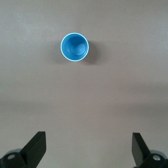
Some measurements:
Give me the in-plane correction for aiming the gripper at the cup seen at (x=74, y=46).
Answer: left: 7.4 cm, up: 14.0 cm
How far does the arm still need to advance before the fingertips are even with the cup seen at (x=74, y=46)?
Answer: 37.6 cm
